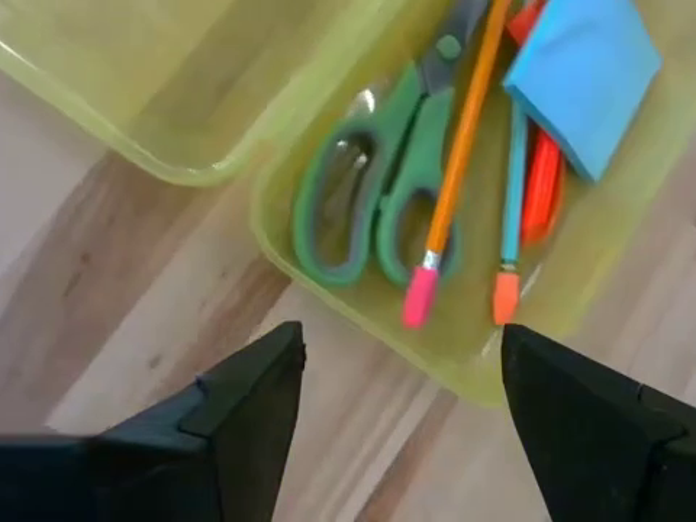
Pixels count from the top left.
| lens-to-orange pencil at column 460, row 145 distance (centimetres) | 20.6 |
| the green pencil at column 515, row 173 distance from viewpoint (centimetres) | 21.8 |
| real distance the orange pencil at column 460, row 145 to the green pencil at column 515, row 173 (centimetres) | 3.3 |
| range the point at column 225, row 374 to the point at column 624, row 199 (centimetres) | 24.2 |
